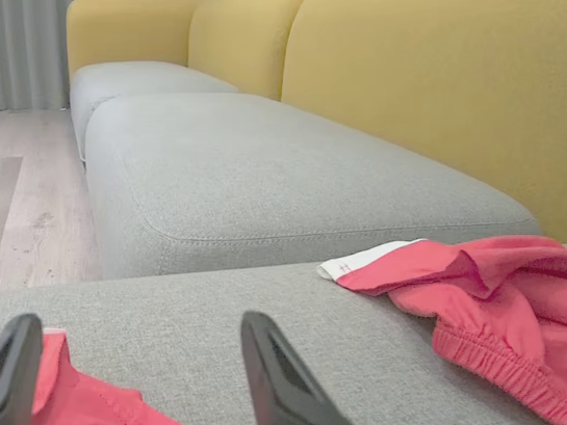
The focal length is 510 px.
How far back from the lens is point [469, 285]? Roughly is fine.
33 cm
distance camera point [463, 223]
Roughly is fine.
73 cm
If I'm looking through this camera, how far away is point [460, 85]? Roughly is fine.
100 cm
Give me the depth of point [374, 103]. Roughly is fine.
124 cm
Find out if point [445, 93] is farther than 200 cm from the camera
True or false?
False
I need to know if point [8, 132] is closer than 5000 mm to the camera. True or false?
True
